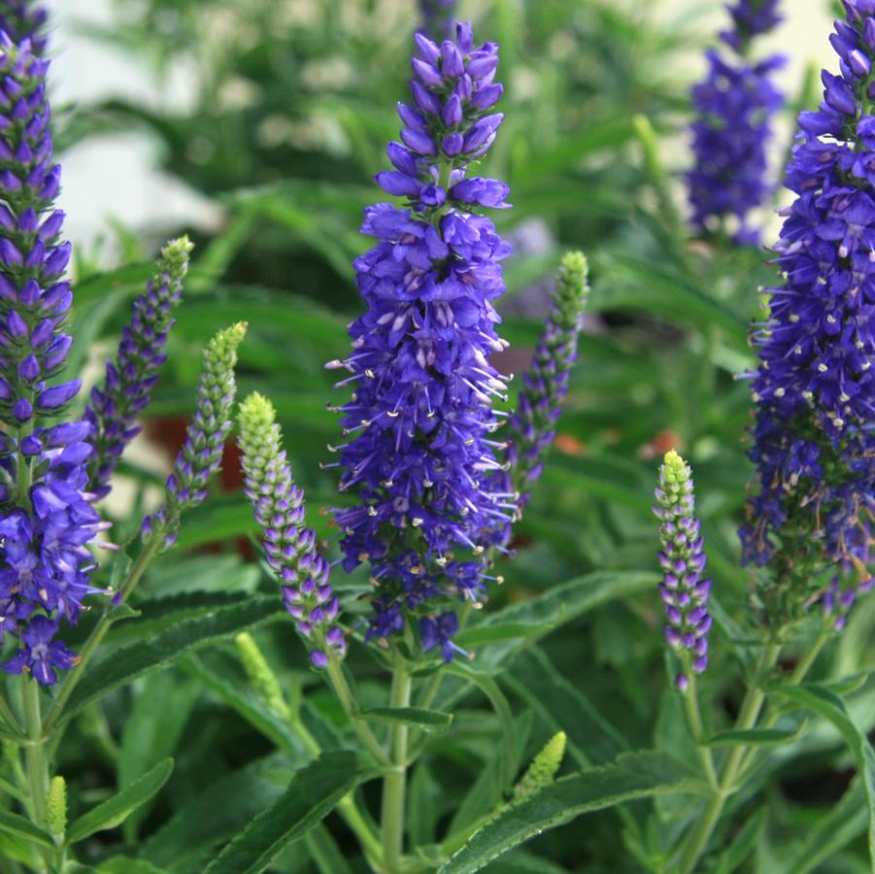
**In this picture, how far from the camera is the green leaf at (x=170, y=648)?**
37.6 cm

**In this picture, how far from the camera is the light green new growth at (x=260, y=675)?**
40.4 cm

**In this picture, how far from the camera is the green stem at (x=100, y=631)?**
36.8 cm

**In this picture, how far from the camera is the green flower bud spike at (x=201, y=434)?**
35.7 cm

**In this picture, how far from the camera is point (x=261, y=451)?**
33.5 cm

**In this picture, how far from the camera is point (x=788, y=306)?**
36.4 cm

